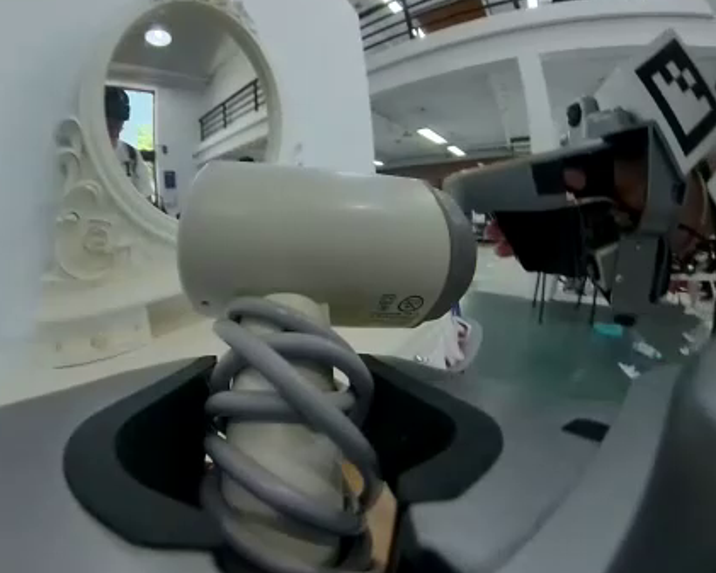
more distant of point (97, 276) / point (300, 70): Point (300, 70)
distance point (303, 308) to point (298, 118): 798 mm
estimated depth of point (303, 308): 86 mm
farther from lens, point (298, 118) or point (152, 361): Point (298, 118)
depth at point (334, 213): 85 mm
